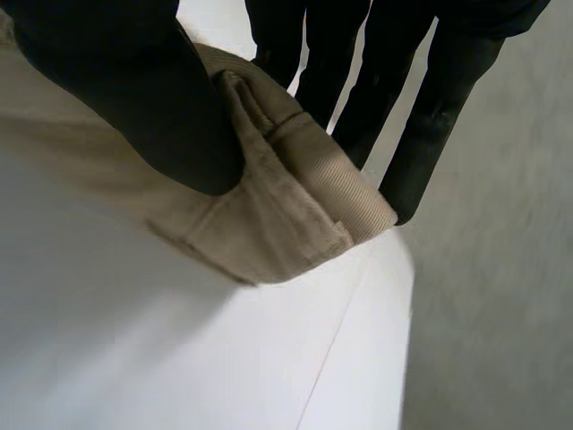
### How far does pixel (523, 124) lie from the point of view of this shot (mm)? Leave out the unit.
541

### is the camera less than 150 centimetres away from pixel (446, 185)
yes

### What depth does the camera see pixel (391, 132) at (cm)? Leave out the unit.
62.8

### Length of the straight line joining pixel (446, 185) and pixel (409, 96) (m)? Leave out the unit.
0.169

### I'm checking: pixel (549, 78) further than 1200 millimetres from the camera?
no

